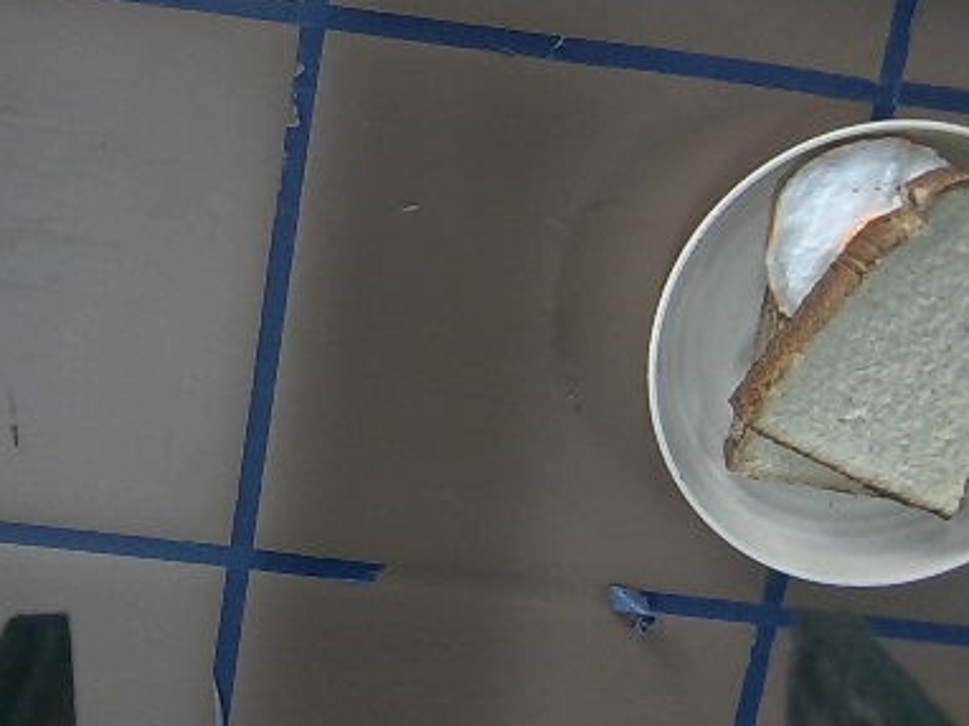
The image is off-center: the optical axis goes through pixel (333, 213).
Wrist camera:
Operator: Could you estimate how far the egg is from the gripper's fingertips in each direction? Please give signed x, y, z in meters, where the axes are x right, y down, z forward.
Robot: [0.195, -0.070, 0.311]
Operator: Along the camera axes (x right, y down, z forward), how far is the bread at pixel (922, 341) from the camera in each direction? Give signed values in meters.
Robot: [0.235, 0.051, 0.468]
